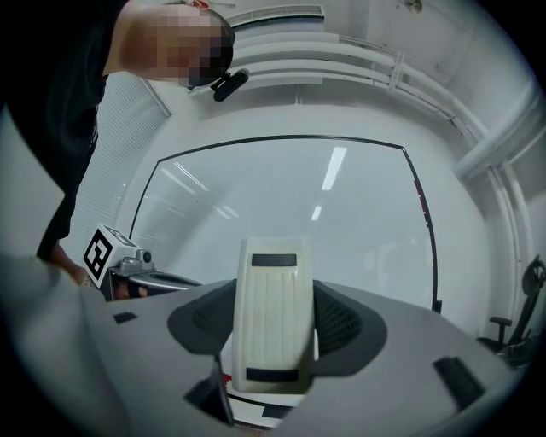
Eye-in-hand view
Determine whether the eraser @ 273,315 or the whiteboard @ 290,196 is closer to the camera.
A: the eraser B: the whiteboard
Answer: A
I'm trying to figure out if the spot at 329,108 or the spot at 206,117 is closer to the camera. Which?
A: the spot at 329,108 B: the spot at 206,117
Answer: A
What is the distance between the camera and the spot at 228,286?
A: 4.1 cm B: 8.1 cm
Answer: B
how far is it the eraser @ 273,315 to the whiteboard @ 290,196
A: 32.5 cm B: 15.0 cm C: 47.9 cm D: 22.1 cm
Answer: A
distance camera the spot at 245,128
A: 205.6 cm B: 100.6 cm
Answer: B
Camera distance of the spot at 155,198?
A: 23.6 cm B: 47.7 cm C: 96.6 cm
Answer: B
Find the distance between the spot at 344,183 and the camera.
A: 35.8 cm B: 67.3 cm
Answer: A
